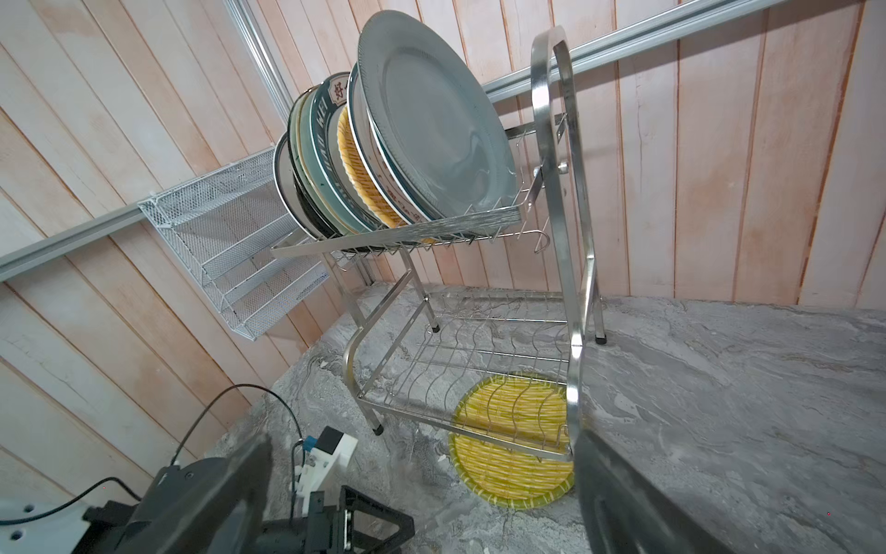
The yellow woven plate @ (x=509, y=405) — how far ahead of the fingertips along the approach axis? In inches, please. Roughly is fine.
About 10 in, forward only.

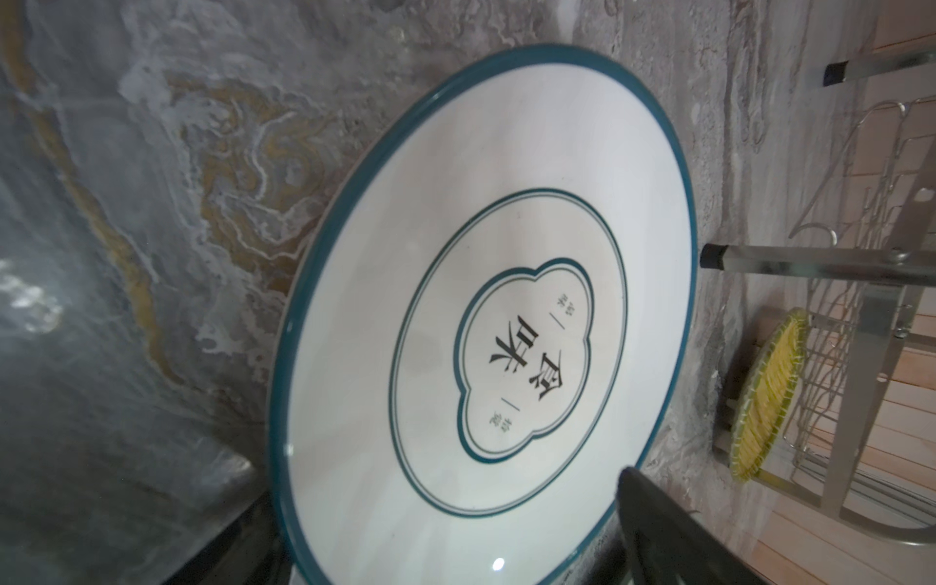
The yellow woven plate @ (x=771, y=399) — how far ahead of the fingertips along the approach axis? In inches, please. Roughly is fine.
About 8 in, forward only.

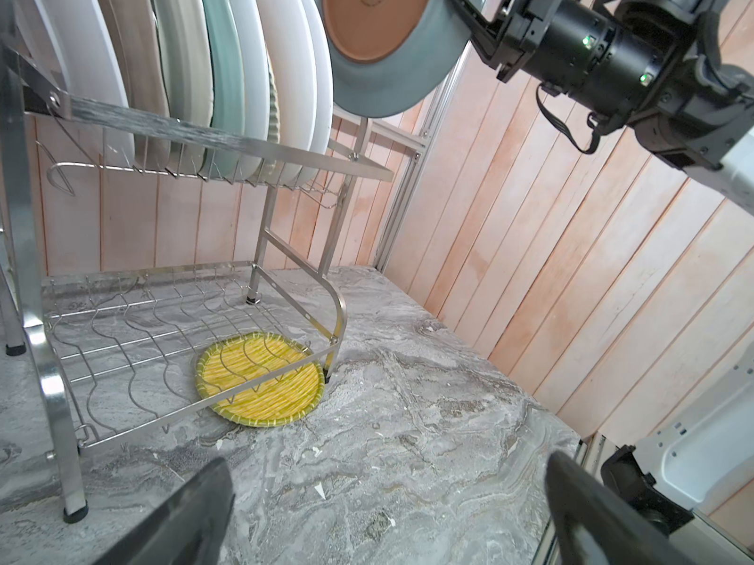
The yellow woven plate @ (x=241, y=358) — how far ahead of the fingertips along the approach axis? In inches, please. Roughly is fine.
About 13 in, forward only.

